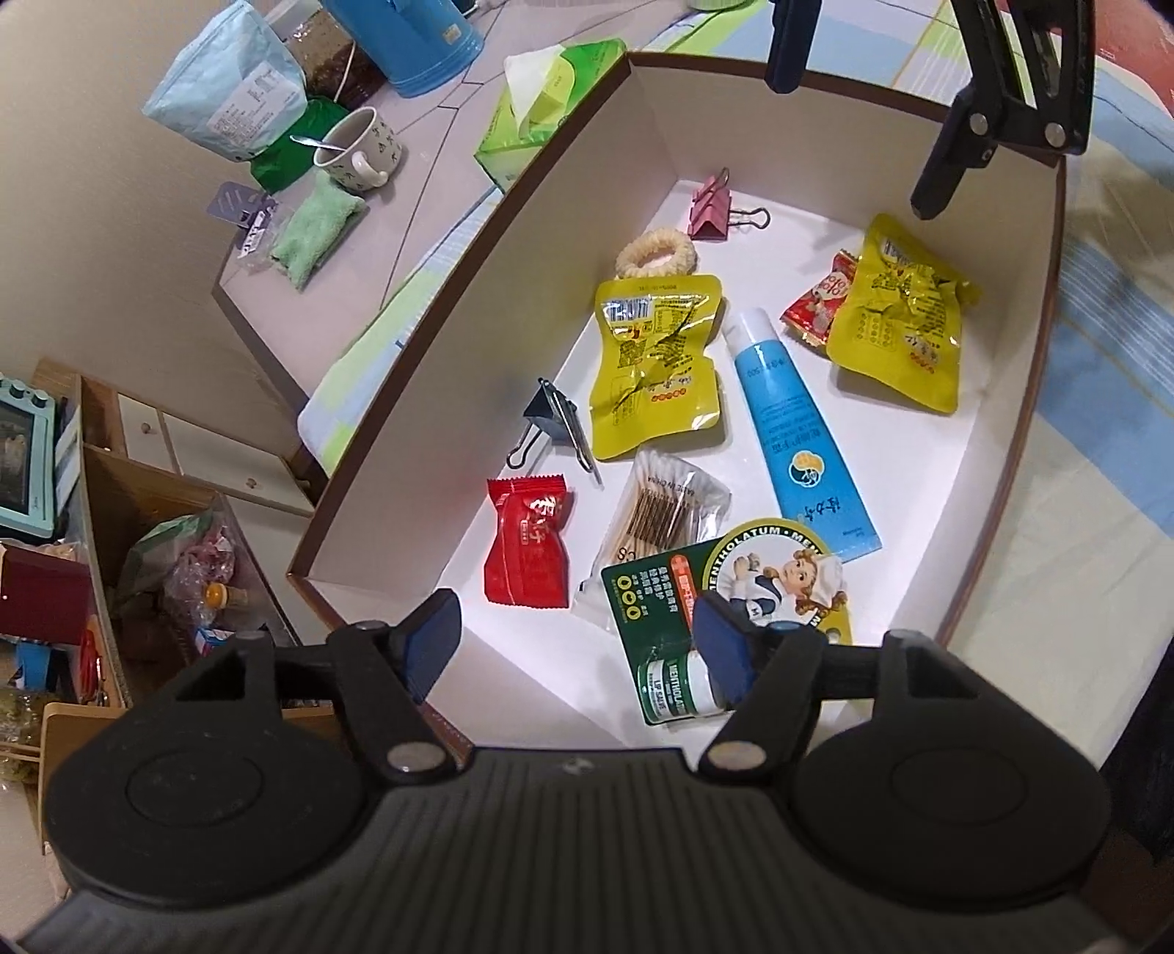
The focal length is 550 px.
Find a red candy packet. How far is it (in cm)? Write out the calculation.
Location: (527, 541)
Endpoints: (525, 607), (531, 476)
Apparent span = sqrt((531 - 525)**2 + (607 - 476)**2) = 131 px
Actual span ~ 7.5 cm
Depth = focal length * actual span / apparent span = 550 * 7.5 / 131 = 31.5 cm
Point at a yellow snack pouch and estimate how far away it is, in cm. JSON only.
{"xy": [656, 362], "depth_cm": 29.6}
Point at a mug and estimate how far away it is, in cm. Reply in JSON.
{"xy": [364, 150], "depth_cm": 45.7}
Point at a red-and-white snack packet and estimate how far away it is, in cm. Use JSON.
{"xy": [819, 296], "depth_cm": 27.2}
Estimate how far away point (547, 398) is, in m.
0.297
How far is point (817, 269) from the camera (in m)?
0.294
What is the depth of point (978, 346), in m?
0.243
